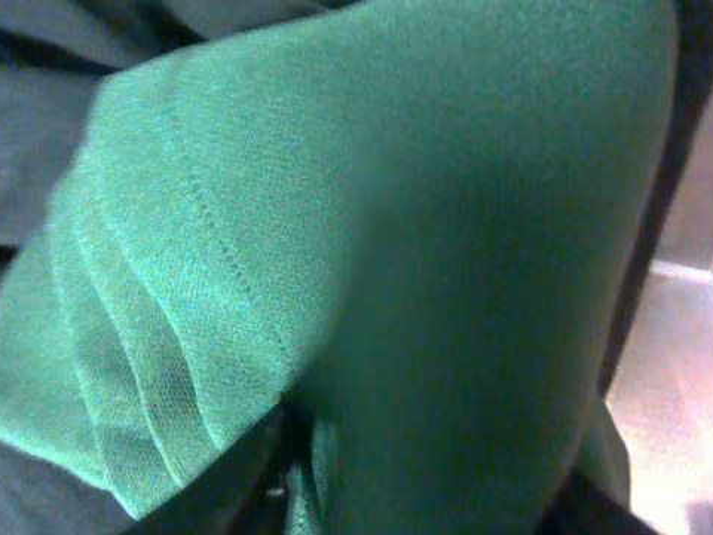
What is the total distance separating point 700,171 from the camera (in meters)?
0.135

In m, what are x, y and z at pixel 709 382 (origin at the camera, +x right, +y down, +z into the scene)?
(0.110, 0.036, 0.141)

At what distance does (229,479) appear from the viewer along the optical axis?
0.215ft

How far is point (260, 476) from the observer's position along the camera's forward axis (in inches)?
2.78

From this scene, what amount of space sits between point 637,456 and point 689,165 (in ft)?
0.316

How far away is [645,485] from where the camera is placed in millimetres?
155

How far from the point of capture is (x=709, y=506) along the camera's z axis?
0.481 ft

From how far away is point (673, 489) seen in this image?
15.1 cm

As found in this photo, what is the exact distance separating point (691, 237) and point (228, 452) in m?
0.143

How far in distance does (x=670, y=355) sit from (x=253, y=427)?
133mm

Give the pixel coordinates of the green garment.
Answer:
(415, 254)

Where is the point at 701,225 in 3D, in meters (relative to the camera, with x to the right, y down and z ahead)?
(0.105, -0.013, 0.138)

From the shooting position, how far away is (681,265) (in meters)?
0.140

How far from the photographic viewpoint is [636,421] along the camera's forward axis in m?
0.153
